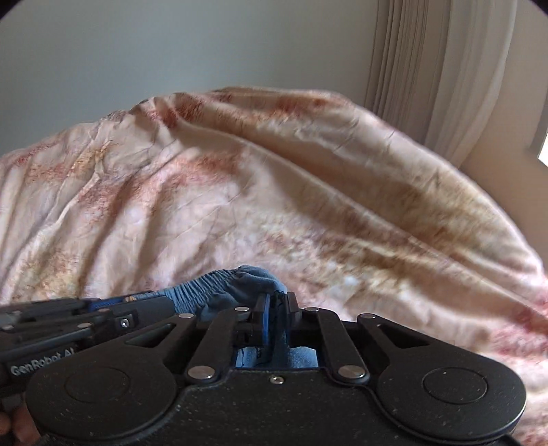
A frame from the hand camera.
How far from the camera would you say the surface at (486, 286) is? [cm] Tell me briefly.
About 19.1 centimetres from the camera.
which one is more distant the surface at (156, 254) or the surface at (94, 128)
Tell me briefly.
The surface at (94, 128) is deeper.
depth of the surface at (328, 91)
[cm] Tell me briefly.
Approximately 164.1 centimetres.
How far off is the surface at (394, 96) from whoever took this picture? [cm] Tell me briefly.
145.0 centimetres.
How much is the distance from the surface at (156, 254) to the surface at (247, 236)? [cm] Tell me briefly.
Somewhere around 9.7 centimetres.
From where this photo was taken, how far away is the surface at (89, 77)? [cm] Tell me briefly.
It's roughly 104.7 centimetres from the lens.
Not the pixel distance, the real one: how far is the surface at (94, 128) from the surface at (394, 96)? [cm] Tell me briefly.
Approximately 173.8 centimetres.
